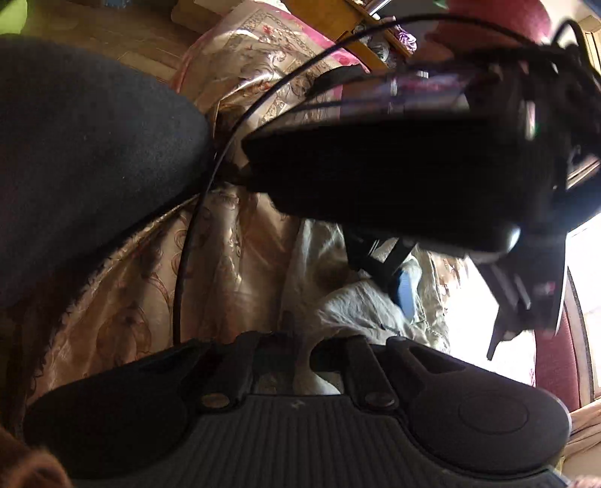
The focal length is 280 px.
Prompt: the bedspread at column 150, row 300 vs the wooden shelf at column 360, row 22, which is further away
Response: wooden shelf

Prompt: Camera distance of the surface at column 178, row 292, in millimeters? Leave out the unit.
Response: 154

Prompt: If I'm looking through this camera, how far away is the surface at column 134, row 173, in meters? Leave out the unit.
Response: 0.150

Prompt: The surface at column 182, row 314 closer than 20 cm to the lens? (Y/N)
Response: Y.

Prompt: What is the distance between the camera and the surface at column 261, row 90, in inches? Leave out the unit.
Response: 11.1

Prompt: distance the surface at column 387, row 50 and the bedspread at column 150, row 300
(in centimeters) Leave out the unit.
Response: 132.9

